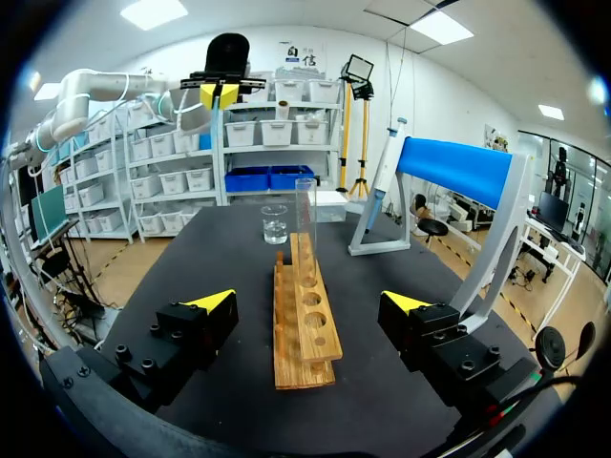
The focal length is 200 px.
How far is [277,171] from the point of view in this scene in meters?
2.16

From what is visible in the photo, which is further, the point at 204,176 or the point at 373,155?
the point at 373,155

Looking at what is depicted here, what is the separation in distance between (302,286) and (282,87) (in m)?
1.90

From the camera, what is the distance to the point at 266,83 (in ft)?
5.12

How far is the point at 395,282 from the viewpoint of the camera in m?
0.36

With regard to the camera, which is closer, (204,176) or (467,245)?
(204,176)

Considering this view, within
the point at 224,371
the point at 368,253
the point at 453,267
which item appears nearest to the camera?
the point at 224,371

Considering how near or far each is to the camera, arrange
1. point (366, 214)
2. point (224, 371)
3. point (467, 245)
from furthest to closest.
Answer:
point (467, 245)
point (366, 214)
point (224, 371)

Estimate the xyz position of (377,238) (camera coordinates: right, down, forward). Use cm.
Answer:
(18.6, 3.9, 53.1)

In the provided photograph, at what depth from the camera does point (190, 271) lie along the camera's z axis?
37.1 centimetres

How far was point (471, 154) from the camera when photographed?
181 mm

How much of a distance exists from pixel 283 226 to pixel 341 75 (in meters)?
1.64

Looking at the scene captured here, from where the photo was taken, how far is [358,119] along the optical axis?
2.19 m

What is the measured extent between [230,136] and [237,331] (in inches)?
71.63

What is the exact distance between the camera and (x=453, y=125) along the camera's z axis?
7.904 feet

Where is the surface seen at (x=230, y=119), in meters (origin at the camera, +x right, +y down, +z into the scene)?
(-0.883, -1.159, 1.912)

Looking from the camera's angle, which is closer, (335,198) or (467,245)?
(335,198)

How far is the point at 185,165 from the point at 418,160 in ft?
8.33

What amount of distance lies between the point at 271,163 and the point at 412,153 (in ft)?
7.23

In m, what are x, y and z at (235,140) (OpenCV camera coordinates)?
(-0.697, -0.777, 1.687)

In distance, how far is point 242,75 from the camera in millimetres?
235

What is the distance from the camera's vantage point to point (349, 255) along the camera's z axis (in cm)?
45.4

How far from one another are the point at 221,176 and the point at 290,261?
1654 mm
